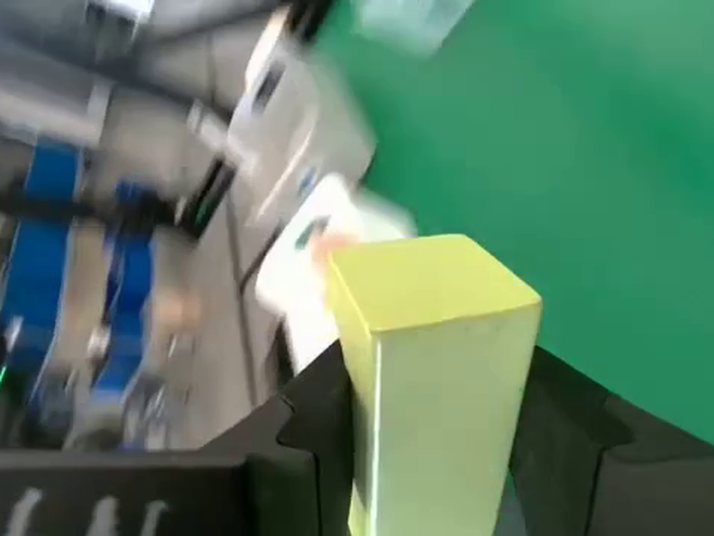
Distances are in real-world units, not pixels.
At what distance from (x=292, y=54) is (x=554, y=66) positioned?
30.2 centimetres

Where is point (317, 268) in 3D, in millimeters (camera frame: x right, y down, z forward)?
(-37, 1, 463)

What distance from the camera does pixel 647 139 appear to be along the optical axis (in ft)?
0.89

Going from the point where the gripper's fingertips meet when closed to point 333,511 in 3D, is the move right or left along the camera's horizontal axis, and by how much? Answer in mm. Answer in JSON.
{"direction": "left", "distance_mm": 18}

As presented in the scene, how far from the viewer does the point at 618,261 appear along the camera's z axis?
0.27 meters

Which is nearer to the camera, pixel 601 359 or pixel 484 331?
pixel 484 331

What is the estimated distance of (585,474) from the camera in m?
0.06

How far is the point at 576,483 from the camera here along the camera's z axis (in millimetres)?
64

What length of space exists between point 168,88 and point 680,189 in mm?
646

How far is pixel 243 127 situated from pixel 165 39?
157mm

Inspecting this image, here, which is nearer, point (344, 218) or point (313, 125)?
point (344, 218)

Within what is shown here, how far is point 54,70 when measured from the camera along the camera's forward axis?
24.83 inches

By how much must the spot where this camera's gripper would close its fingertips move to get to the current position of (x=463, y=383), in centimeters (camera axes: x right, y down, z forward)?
(0.3, -0.1, -3.2)

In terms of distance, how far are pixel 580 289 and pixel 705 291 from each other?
6.6 centimetres

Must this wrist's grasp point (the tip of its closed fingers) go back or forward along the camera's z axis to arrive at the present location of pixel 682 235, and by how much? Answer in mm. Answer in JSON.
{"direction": "forward", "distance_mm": 139}

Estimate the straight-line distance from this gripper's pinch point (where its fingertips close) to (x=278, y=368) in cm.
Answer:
40.2

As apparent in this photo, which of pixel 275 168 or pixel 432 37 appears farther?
pixel 275 168

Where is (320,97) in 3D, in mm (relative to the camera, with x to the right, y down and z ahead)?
(-37, -175, 494)

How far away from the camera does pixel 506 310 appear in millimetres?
72

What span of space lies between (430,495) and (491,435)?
17 millimetres

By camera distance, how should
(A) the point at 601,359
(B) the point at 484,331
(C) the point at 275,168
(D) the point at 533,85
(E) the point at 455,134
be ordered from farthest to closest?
(C) the point at 275,168 → (E) the point at 455,134 → (D) the point at 533,85 → (A) the point at 601,359 → (B) the point at 484,331

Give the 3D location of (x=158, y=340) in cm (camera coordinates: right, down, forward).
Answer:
(-125.8, 45.9, 306.9)

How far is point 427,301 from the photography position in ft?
0.24

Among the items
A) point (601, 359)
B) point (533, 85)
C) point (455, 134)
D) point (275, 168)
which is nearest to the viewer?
point (601, 359)

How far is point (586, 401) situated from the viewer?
6.9 centimetres

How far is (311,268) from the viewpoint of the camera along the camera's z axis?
1.508 ft

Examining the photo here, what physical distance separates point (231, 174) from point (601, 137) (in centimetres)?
65.4
